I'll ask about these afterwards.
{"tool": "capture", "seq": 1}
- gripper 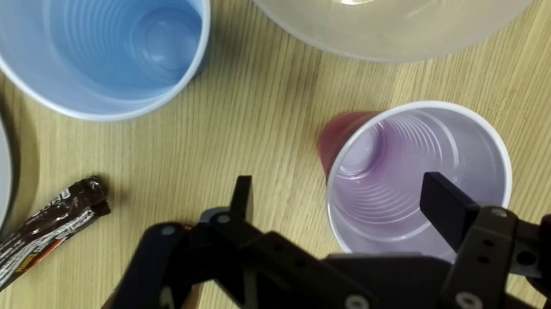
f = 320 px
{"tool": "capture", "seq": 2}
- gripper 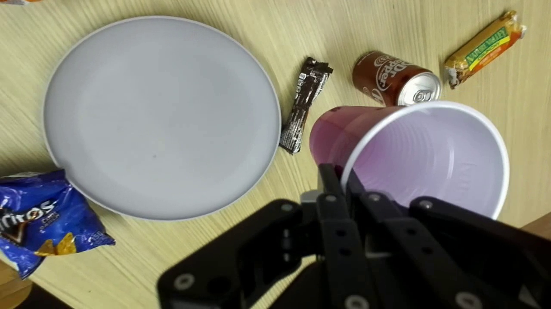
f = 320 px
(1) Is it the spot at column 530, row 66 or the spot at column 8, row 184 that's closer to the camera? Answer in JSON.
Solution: {"result": "spot at column 8, row 184"}
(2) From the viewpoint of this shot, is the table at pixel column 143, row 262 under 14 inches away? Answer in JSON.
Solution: {"result": false}
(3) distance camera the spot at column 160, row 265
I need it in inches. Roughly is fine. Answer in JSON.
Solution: {"result_in": 20}
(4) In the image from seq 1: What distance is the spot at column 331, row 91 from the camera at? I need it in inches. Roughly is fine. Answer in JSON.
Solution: {"result_in": 10}
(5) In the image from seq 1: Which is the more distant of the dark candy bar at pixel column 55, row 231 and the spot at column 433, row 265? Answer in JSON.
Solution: {"result": "dark candy bar at pixel column 55, row 231"}
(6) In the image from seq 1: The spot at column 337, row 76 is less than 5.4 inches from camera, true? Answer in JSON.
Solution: {"result": false}
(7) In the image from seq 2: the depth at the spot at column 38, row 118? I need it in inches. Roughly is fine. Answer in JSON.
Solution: {"result_in": 14}
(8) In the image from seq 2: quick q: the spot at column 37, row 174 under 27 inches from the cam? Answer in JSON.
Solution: {"result": true}
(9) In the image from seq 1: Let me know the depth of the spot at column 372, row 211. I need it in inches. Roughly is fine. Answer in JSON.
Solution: {"result_in": 9}
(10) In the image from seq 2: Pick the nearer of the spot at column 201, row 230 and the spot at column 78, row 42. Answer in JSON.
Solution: {"result": "spot at column 78, row 42"}
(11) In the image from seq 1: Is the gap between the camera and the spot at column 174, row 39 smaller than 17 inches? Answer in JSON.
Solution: {"result": true}
